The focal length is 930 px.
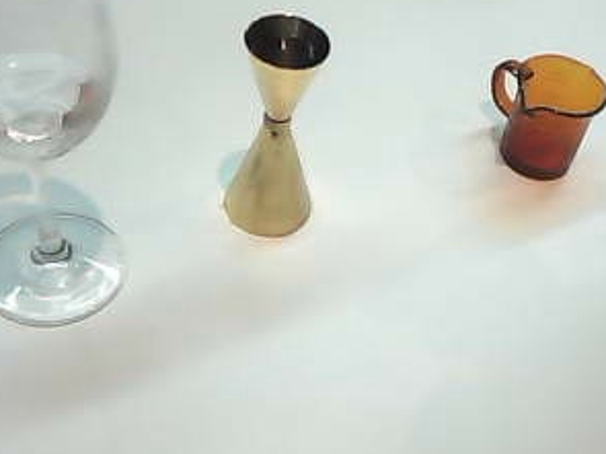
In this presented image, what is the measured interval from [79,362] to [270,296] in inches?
4.11

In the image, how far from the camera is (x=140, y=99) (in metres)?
0.61

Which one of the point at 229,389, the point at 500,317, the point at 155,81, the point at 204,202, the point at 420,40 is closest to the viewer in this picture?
the point at 229,389

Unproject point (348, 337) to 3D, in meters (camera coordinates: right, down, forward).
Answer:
(0.025, 0.060, 0.507)

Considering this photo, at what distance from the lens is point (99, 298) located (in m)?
0.51

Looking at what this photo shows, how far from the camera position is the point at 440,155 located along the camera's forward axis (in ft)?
1.99

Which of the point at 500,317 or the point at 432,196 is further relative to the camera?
the point at 432,196

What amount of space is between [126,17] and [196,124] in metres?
0.11

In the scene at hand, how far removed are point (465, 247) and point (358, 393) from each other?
0.404 ft

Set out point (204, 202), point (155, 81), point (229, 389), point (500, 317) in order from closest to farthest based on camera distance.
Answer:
point (229, 389), point (500, 317), point (204, 202), point (155, 81)

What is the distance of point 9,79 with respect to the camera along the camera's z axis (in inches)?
14.73

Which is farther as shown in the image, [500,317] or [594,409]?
[500,317]

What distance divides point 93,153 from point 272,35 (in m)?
0.16

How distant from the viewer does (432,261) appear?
1.793ft

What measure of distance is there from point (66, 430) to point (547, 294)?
0.895 ft

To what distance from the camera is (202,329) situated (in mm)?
503

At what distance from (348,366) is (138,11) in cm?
31.6

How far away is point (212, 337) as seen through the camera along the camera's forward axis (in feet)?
1.64

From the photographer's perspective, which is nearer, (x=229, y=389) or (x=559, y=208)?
(x=229, y=389)

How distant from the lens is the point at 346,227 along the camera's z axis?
558 mm

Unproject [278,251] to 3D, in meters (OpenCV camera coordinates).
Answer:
(-0.014, 0.014, 0.542)

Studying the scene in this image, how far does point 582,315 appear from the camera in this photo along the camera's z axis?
532 mm

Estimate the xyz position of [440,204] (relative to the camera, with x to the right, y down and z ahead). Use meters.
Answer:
(0.086, -0.014, 0.576)
